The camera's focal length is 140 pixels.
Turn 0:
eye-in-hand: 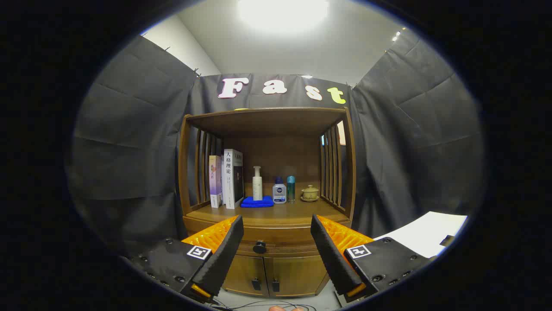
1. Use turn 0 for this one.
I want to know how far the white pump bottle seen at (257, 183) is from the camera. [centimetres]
62.0
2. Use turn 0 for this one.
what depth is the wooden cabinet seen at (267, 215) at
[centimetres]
44.9
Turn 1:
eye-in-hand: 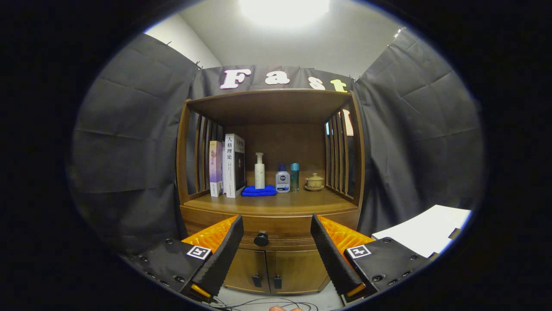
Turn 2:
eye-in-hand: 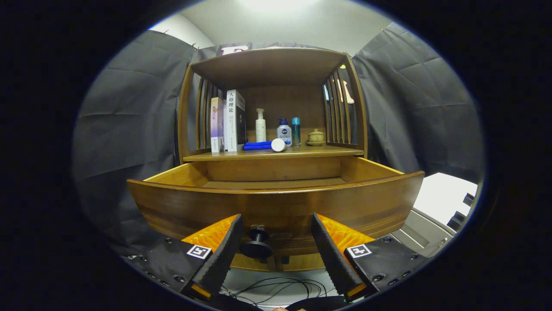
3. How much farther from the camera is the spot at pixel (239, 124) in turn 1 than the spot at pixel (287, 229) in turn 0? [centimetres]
32.6
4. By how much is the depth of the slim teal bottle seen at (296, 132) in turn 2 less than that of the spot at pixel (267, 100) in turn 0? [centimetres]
61.5
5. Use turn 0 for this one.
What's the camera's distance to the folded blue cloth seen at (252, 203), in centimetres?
55.0
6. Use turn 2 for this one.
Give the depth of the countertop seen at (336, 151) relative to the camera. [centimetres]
36.0
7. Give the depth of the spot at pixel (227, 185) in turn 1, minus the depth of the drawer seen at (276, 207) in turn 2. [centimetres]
35.1
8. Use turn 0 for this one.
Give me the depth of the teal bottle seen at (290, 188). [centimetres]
62.5
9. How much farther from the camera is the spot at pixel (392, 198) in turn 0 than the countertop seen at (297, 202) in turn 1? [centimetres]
28.6
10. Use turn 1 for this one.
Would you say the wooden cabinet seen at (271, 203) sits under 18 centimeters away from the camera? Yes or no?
No.
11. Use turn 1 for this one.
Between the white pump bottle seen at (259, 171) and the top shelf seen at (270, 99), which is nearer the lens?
top shelf
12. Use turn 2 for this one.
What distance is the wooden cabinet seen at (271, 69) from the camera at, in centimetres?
46.2
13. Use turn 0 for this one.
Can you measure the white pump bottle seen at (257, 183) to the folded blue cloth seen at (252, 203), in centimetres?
11.0
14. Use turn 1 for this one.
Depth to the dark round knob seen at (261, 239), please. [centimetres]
30.9
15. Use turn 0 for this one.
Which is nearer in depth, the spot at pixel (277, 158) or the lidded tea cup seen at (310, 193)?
lidded tea cup seen at (310, 193)
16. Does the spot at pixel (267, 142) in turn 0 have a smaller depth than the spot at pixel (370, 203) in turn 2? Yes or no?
No.
